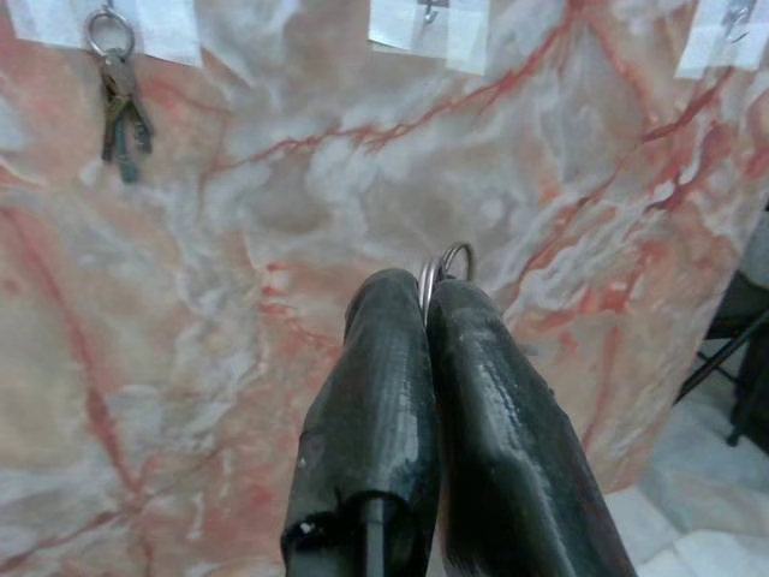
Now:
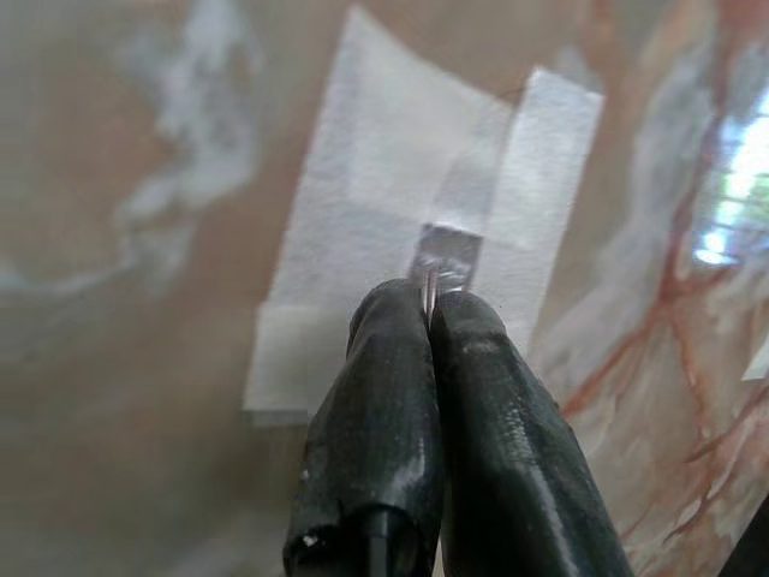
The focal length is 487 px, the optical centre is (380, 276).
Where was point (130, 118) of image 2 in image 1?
out of view
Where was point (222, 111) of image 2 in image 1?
out of view
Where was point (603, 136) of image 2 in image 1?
out of view
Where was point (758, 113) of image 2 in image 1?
out of view
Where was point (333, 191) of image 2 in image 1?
out of view
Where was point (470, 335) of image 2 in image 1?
on the gripper
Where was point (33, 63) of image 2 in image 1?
out of view
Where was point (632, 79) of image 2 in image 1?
out of view
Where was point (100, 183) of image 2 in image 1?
out of view
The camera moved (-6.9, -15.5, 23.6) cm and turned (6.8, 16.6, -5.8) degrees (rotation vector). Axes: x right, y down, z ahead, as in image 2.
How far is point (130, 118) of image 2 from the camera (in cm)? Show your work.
Same point in image 1: out of view, so can't triangulate
Depth ≈ 8.4 cm
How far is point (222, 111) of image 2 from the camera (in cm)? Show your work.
Same point in image 1: out of view, so can't triangulate
Depth ≈ 9.1 cm
